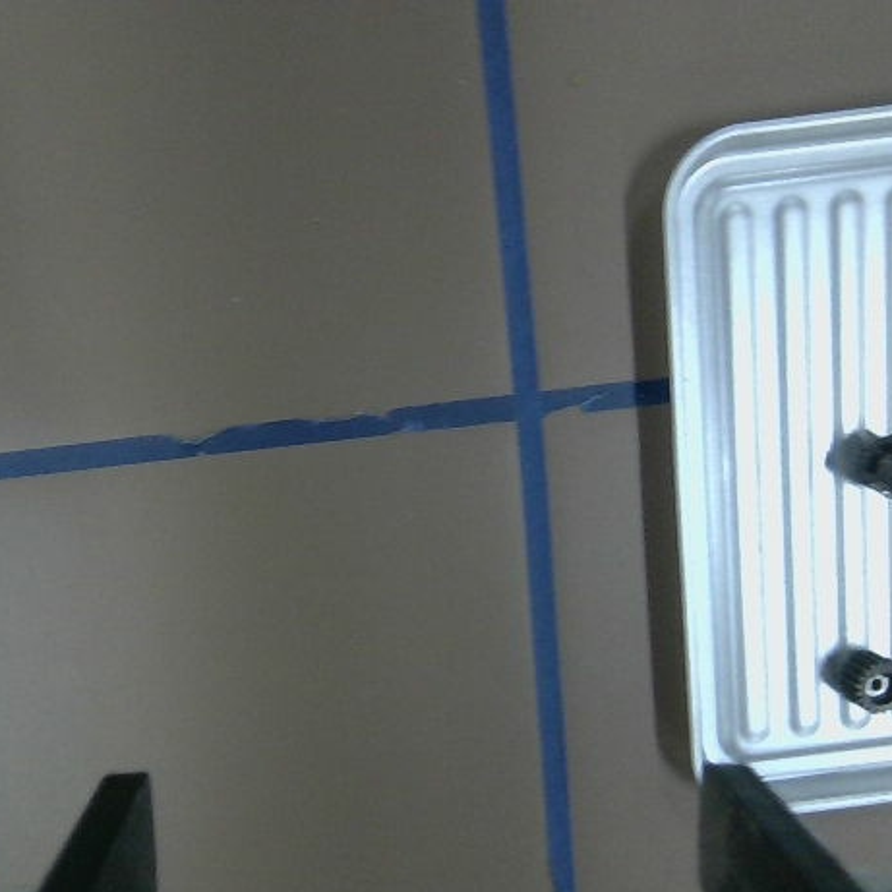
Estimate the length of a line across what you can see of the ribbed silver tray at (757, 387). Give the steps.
Actual size ≈ 26.4 cm
Opposite edges: (816, 117), (816, 811)
Size in the image = 811 − 117 = 694 px
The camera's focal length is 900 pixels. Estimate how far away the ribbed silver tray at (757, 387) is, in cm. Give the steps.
Distance = focal length × actual size / size in the image = 900 × 26.4 / 694 = 34.2 cm
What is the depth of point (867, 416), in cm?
33.7
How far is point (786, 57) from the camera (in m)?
0.317
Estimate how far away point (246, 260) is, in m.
0.328
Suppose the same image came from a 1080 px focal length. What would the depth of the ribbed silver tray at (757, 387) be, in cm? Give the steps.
Distance = focal length × actual size / size in the image = 1080 × 26.4 / 694 = 41.1 cm
